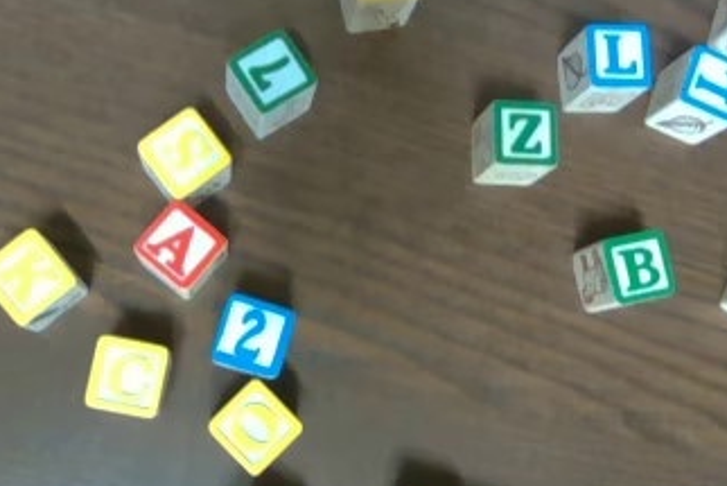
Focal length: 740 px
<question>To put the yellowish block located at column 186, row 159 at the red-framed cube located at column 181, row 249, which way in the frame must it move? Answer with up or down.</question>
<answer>down</answer>
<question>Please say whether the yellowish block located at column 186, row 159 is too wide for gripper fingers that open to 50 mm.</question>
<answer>no</answer>
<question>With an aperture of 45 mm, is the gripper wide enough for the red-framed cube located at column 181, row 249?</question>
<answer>yes</answer>
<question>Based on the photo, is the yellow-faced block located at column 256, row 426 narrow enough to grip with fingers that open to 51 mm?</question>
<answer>yes</answer>
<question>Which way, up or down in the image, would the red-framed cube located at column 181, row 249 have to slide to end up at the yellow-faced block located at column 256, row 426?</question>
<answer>down</answer>
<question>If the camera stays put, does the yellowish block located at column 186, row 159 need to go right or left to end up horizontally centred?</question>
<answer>right</answer>
